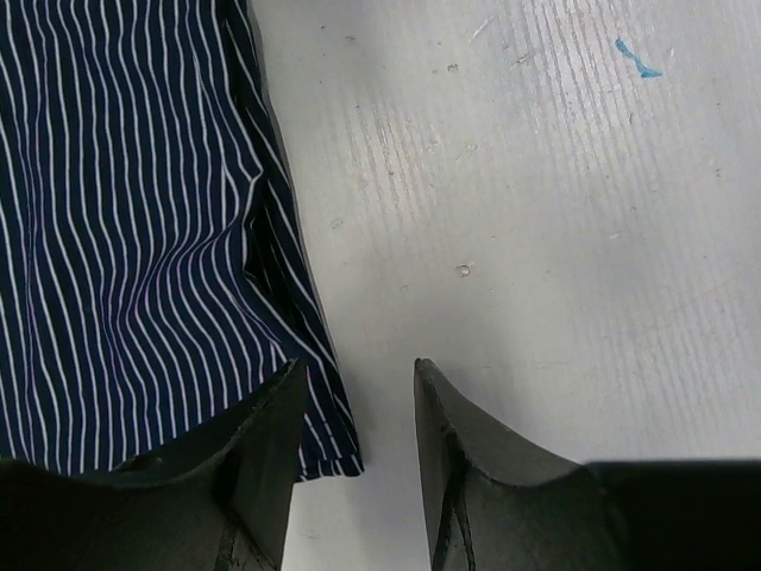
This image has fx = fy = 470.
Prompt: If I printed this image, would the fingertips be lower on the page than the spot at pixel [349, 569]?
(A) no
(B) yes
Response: A

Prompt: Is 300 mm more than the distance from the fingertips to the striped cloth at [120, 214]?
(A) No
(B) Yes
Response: B

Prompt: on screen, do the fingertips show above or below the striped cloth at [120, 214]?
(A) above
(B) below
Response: B

